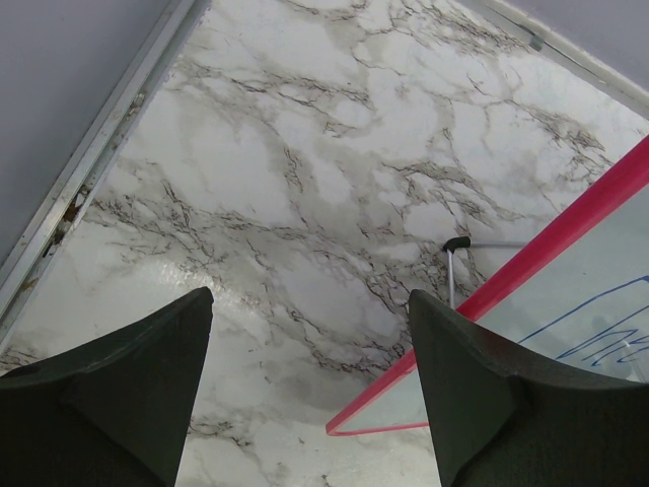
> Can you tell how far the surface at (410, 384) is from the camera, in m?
0.196 meters
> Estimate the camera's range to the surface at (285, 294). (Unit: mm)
324 millimeters
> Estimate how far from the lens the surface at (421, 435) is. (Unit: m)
0.334 meters
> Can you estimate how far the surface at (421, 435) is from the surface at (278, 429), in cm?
12.2 centimeters
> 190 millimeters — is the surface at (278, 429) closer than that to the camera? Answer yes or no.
No
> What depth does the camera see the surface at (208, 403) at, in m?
0.294 meters
